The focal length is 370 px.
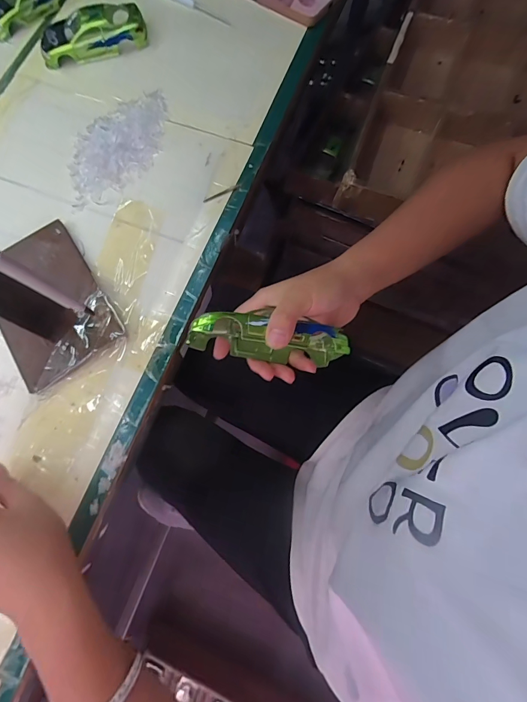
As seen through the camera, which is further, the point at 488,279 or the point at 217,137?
the point at 488,279

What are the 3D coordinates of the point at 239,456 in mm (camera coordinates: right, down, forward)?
(-42, 154, 554)

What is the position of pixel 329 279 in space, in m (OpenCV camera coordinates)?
(0.049, -0.059, 0.298)

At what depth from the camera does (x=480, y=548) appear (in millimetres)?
210

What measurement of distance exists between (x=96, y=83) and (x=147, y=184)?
0.528 feet

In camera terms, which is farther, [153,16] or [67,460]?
[153,16]

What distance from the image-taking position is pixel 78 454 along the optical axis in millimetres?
309

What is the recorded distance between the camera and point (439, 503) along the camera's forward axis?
24.1 centimetres

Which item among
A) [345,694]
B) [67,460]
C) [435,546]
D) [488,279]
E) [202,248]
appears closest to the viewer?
[435,546]

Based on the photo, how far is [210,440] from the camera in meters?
0.556

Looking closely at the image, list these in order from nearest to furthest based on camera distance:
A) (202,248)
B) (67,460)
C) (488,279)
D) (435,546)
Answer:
(435,546) → (67,460) → (202,248) → (488,279)

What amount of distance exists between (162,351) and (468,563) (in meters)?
0.257

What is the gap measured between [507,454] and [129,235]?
0.352 m

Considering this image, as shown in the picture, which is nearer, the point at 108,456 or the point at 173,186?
the point at 108,456

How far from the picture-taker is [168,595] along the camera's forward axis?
990 millimetres

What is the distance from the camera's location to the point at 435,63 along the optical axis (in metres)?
0.557

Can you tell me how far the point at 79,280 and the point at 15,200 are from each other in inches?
5.29

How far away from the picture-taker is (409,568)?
0.233 metres

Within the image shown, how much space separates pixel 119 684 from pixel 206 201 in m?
0.385

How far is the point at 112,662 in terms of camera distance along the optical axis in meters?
0.236

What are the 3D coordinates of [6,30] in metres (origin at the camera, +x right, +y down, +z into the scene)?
(-0.319, -0.395, 0.390)

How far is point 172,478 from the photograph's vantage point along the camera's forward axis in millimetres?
524

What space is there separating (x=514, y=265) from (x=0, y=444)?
600mm
